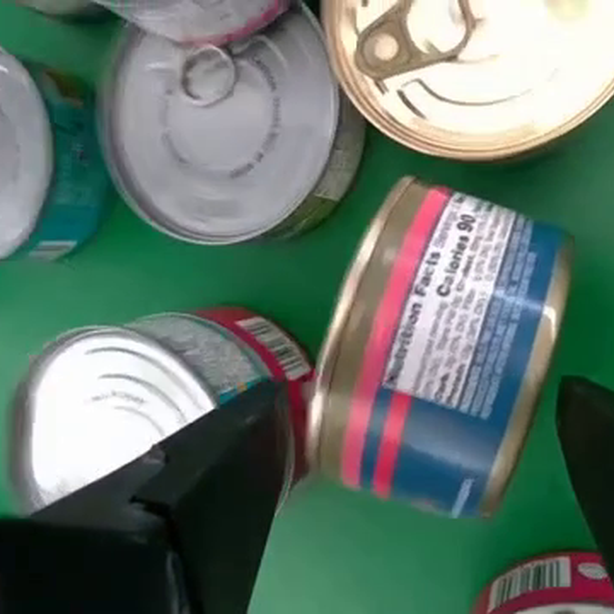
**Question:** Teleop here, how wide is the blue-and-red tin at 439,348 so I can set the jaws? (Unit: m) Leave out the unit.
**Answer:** 0.041

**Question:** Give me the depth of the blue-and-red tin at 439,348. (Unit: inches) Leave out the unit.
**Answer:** 3.9

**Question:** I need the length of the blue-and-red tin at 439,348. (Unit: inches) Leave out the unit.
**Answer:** 2.5

